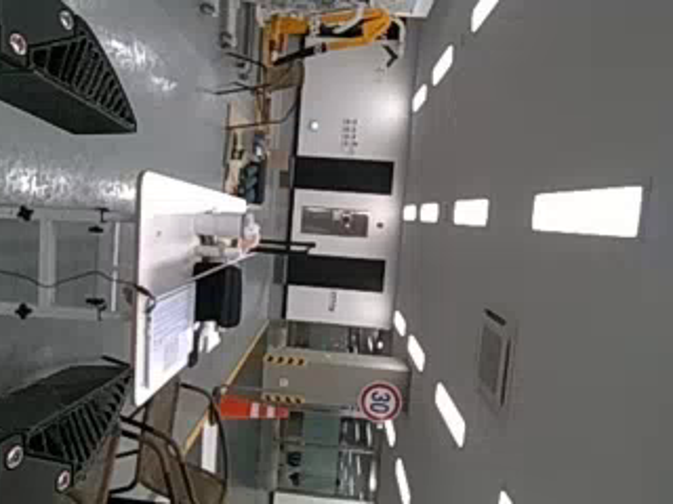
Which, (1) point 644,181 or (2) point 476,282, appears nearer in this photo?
(1) point 644,181

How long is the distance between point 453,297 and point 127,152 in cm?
417.3

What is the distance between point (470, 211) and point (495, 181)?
69.5cm

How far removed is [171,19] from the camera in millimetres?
2920

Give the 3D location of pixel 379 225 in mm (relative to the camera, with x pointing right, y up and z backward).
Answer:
(718, 455, -7942)

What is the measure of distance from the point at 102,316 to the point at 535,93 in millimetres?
3713

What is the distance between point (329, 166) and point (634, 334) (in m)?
5.982

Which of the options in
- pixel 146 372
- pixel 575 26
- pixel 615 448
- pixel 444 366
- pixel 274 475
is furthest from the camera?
pixel 274 475

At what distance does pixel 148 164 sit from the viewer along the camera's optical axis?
8.907 feet

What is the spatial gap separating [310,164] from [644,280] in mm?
6027

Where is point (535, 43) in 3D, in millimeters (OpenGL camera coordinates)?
(1620, 1724, -3857)

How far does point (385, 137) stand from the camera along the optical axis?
25.907 feet

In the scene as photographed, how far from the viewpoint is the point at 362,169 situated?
7869mm

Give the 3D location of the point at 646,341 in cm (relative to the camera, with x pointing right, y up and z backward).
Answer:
(146.4, -42.5, -228.1)

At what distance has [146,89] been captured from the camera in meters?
2.638

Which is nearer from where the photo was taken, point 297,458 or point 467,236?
point 467,236

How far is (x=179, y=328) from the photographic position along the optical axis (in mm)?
1358

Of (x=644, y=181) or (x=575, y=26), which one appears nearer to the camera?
(x=644, y=181)

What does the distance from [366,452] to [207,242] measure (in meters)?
8.167

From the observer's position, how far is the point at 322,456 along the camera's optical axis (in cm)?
858.1

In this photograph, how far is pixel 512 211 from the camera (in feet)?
13.320

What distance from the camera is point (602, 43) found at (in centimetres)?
289.5

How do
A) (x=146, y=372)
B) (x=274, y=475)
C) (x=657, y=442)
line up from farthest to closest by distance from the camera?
(x=274, y=475), (x=657, y=442), (x=146, y=372)
